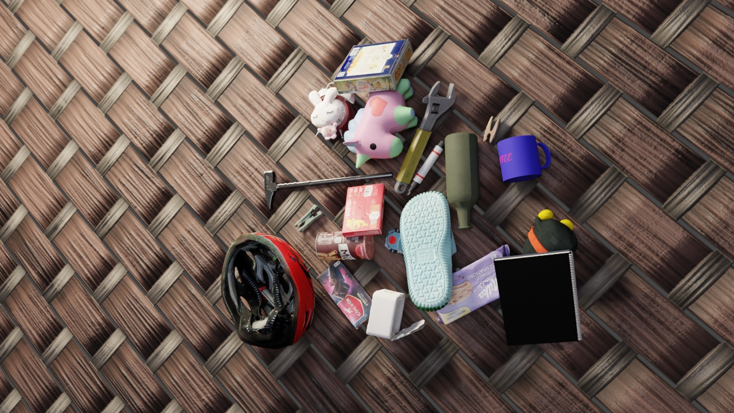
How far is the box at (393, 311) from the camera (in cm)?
114.3
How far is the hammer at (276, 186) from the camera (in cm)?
126.9
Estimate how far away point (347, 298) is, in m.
1.221
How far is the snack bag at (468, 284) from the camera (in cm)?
113.0
